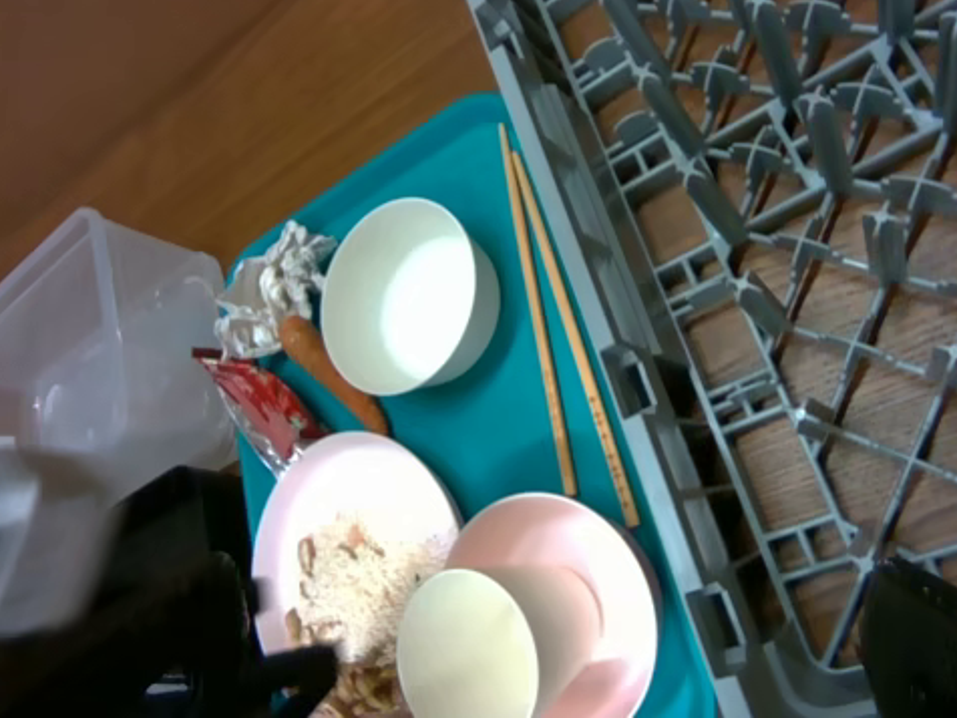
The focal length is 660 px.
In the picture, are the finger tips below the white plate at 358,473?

yep

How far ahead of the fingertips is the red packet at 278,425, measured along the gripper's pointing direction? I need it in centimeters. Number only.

31

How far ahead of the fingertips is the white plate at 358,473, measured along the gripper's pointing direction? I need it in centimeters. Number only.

29

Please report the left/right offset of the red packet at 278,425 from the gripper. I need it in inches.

7 to the left

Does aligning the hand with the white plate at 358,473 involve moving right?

nope

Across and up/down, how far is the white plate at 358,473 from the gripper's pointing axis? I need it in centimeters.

13 to the left / 18 down

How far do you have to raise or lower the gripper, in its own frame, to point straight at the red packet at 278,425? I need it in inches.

6 down

